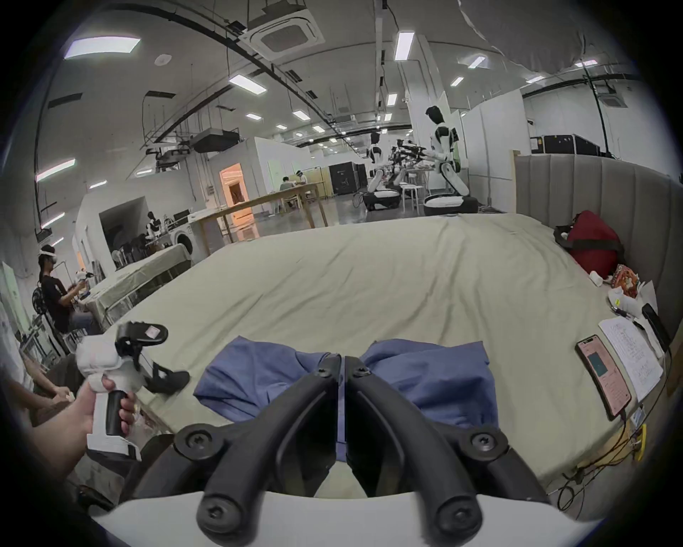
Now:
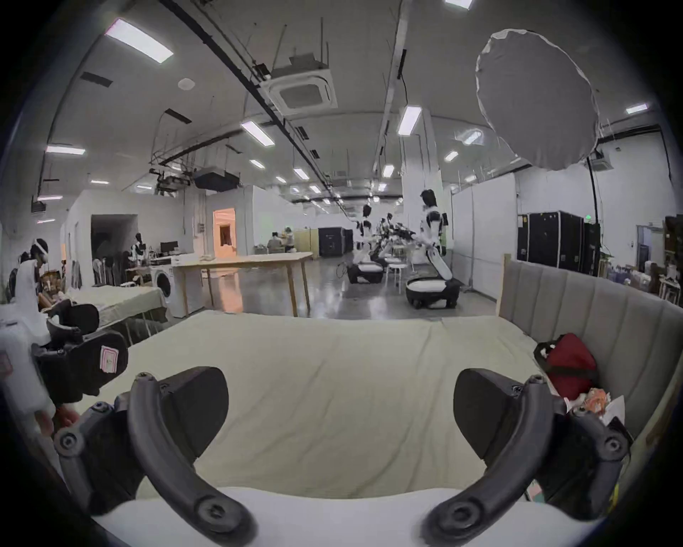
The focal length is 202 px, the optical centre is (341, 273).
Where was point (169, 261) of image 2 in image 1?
[185, 220]
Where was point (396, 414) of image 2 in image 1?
[420, 273]
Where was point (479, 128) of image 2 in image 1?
[483, 53]
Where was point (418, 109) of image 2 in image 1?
[412, 34]
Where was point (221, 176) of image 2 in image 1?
[219, 136]
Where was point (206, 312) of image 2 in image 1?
[226, 246]
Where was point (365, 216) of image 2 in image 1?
[374, 143]
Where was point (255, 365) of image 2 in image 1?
[277, 263]
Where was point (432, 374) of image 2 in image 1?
[453, 246]
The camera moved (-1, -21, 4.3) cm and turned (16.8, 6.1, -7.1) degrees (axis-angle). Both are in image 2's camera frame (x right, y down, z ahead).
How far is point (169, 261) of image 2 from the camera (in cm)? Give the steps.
In image 1: (185, 220)
Lens distortion: too large to triangulate
Estimated depth ≈ 205.3 cm
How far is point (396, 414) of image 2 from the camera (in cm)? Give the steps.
In image 1: (420, 273)
Lens distortion: too large to triangulate
Estimated depth ≈ 44.1 cm
